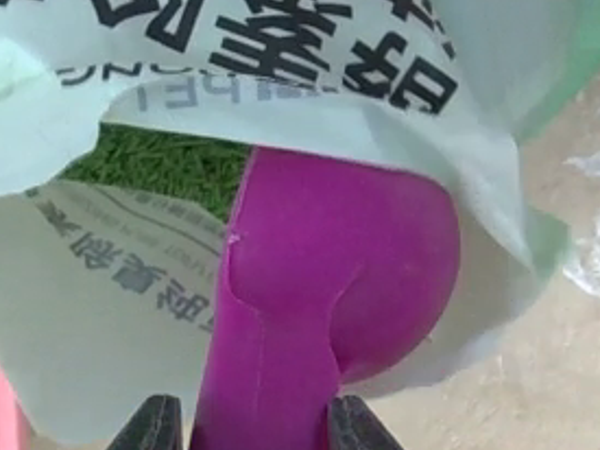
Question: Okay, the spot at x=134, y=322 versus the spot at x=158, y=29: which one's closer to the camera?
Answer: The spot at x=158, y=29

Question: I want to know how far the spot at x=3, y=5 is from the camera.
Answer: About 7.1 inches

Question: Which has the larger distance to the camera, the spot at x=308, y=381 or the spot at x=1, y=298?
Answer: The spot at x=1, y=298

